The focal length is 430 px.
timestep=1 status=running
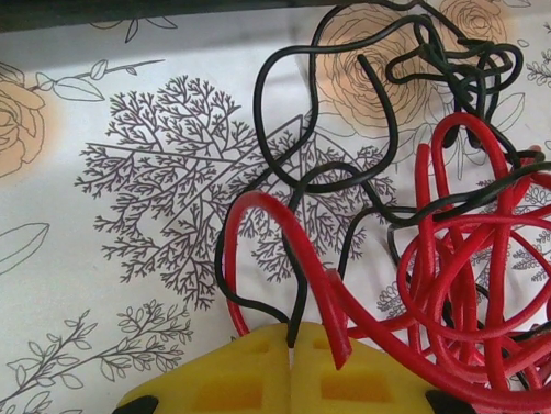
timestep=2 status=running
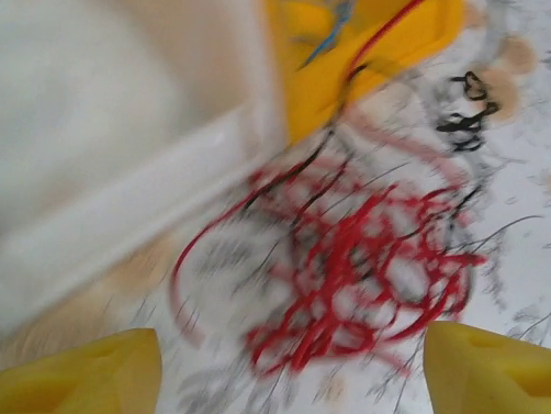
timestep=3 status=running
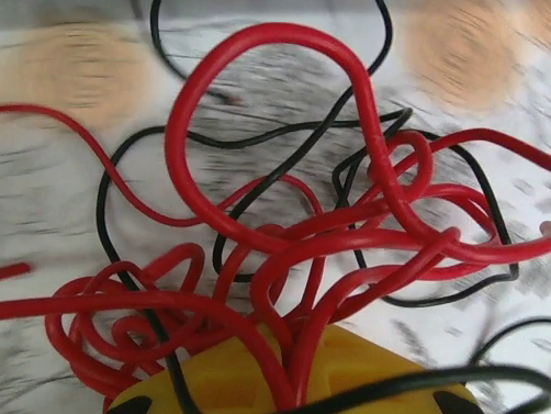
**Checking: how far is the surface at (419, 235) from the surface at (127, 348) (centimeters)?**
6.0 cm

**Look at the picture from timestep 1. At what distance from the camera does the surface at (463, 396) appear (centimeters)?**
6.2 cm

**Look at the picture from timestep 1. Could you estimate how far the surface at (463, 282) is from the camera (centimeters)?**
10.0 cm

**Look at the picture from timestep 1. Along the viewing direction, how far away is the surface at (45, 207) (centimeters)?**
10.3 cm

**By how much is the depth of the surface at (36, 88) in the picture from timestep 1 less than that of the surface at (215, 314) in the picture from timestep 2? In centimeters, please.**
7.4 cm

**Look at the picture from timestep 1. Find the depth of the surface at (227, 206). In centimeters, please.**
11.4 cm

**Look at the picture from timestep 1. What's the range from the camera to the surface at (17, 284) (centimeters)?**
10.1 cm

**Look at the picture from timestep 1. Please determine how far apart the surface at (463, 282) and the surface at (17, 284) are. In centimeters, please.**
10.4 cm

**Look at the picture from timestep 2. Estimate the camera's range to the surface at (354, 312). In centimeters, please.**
19.4 cm

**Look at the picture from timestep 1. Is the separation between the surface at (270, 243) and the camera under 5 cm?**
no

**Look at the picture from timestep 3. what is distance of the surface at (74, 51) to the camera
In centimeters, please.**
9.7 cm

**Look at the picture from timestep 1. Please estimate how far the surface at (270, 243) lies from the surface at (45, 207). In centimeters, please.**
5.6 cm

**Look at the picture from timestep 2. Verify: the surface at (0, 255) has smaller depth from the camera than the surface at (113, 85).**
yes

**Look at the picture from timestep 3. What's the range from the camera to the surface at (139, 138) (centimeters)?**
9.9 cm

